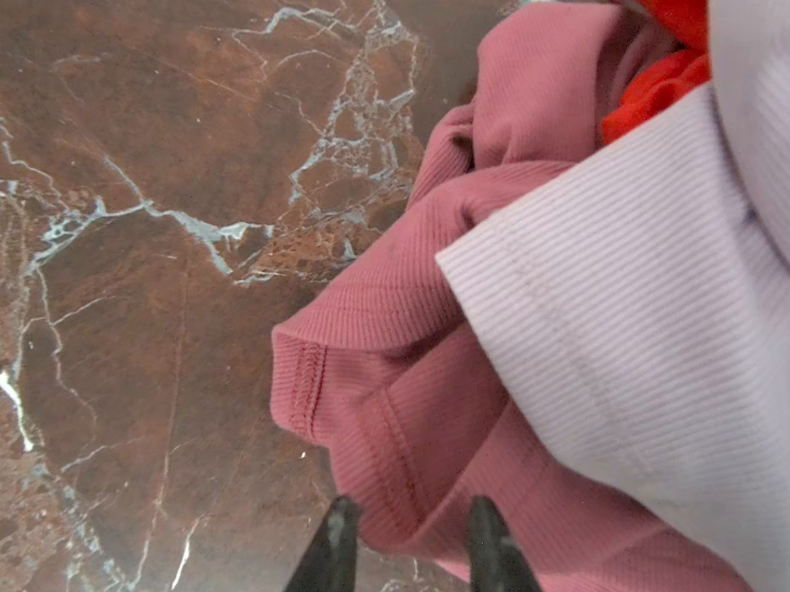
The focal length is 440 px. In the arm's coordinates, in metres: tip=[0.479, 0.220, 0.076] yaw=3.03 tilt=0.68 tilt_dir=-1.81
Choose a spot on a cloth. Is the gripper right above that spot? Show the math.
Cloth: at (394, 387)
Going straight down, the gripper lands at: (398, 506)
Gap right in the image ~ 0.000 m
Gap up in the image ~ 0.025 m
Image right, in the arm's axes = (cos(yaw), sin(yaw)) = (cos(3.03), sin(3.03)) = (-0.994, 0.111)
Image up, in the arm's axes = (-sin(yaw), cos(yaw)) = (-0.111, -0.994)
Move = gap right * image right + gap up * image up = 0.000 * (-0.994, 0.111) + 0.025 * (-0.111, -0.994) = (-0.003, -0.025) m
Target = tip + move = (0.479, 0.220) + (-0.003, -0.025) = (0.476, 0.195) m
Distance to move = sqrt((-0.003)**2 + (-0.025)**2) = 0.025 m
Lined up (within 0.02 m)? 0.025 >= 0.02, so no
